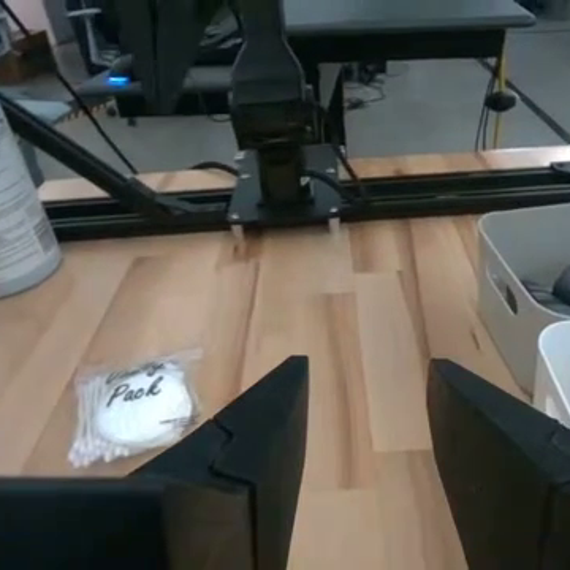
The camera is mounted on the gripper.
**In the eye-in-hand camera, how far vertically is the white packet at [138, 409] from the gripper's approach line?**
down 13.9 centimetres

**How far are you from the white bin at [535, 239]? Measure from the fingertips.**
35.0 centimetres

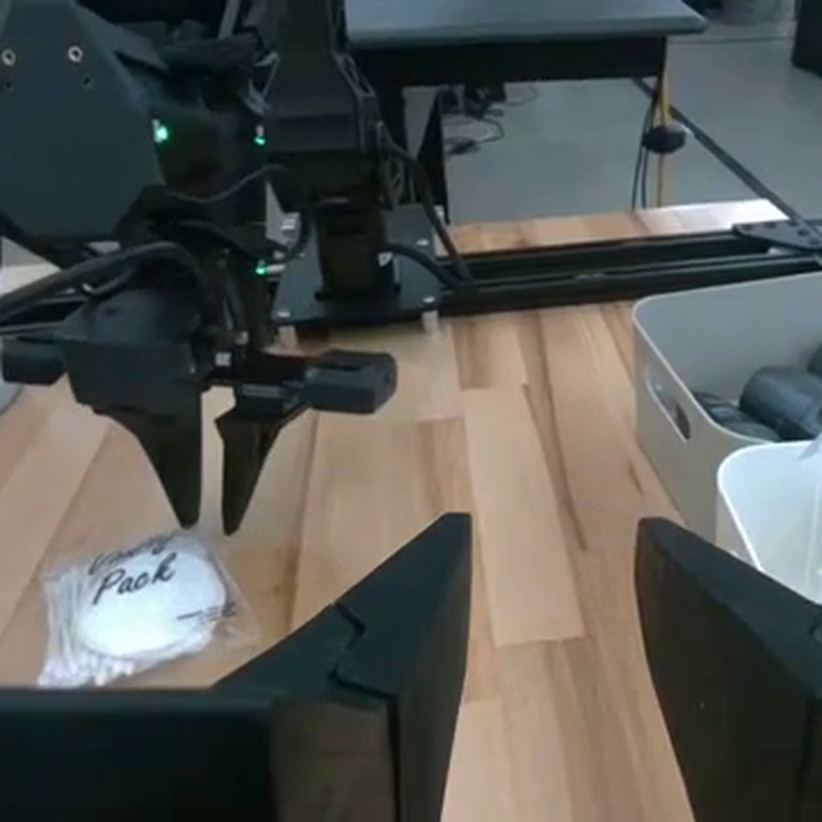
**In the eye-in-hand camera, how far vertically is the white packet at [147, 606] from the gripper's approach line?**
down 13.8 centimetres

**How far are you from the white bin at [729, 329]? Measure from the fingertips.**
34.8 centimetres

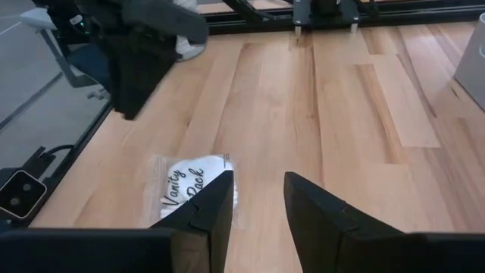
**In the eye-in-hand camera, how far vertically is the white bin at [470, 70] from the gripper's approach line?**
up 2.6 centimetres

